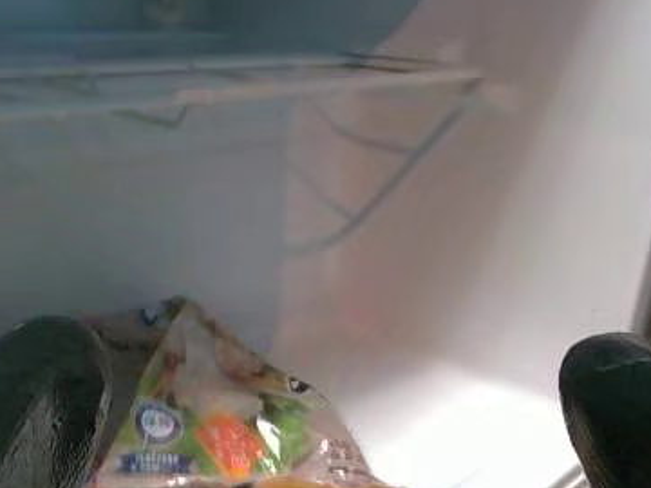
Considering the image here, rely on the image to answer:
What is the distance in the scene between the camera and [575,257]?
1.298 feet

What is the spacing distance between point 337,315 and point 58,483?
406 mm

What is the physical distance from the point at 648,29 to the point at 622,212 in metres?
0.086

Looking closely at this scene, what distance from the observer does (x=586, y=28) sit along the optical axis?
0.366 meters

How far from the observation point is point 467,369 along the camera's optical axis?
17.06 inches

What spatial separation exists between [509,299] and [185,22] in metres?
0.306

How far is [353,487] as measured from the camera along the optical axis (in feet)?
1.026

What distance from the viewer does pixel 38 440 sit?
7.3 centimetres

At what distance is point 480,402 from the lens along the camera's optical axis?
0.406 m

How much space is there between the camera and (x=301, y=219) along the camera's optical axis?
18.76 inches

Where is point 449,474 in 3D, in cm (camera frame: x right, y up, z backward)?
(5.8, -10.9, -34.5)

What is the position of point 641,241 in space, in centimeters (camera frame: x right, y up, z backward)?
(15.6, 0.1, -37.4)

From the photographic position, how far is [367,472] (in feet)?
1.057

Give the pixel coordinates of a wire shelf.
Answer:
(109, 80)

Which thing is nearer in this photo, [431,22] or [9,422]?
[9,422]

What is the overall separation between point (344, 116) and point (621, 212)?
176 mm

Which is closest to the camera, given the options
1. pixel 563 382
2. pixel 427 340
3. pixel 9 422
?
pixel 9 422

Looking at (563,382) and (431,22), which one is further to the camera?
(431,22)
